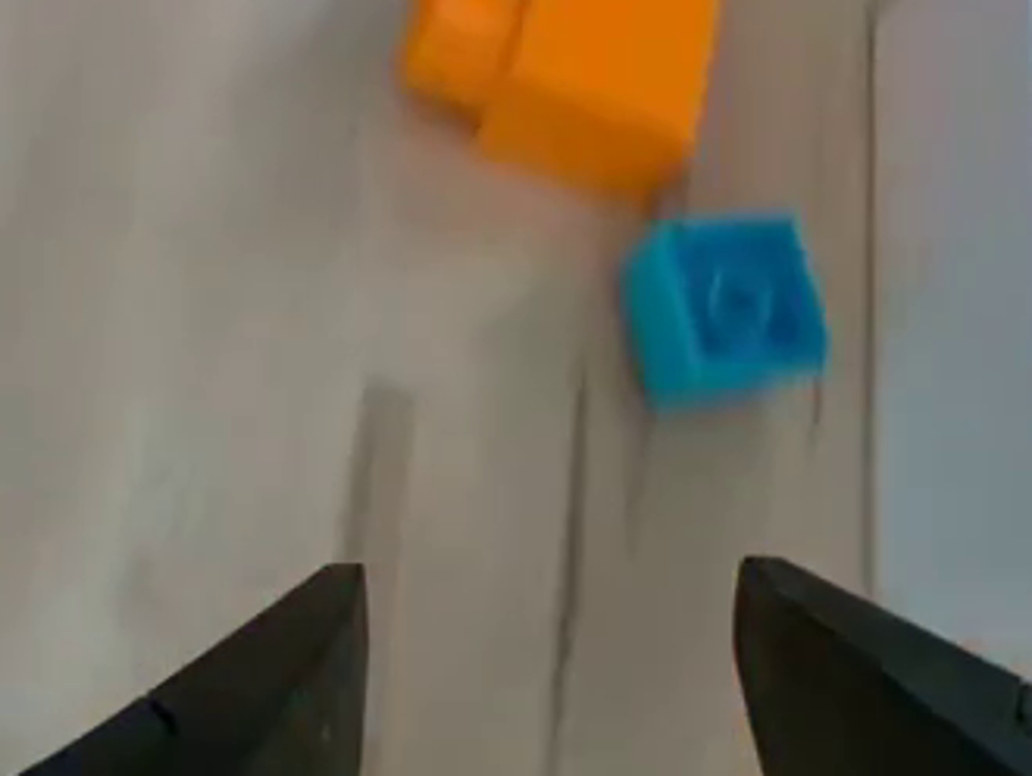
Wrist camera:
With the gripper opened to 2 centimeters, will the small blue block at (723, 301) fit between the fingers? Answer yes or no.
No
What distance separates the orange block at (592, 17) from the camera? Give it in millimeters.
195 millimeters
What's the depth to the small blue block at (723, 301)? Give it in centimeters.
20.0 centimeters
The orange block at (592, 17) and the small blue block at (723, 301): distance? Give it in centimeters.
6.0 centimeters
